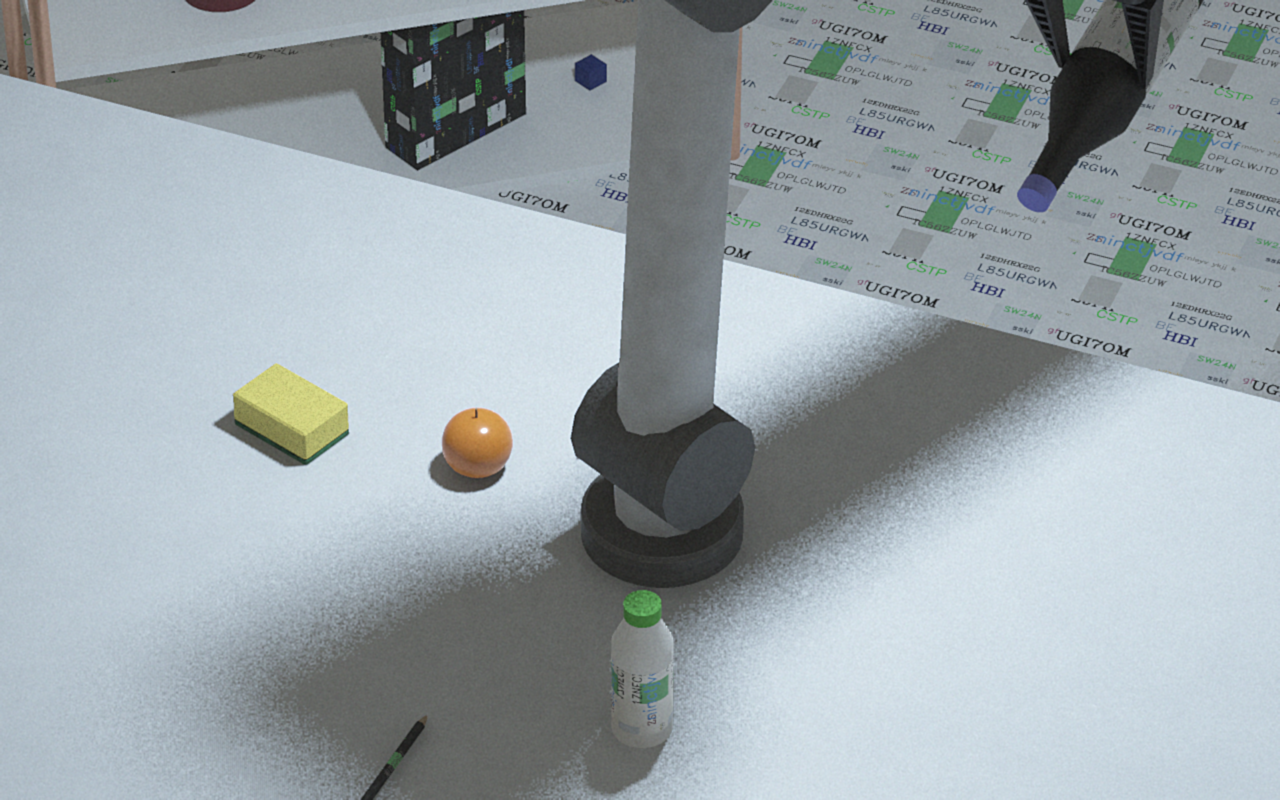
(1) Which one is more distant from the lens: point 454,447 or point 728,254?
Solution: point 728,254
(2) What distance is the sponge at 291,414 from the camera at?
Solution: around 12.8 ft
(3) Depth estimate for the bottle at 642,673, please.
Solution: around 11.7 ft
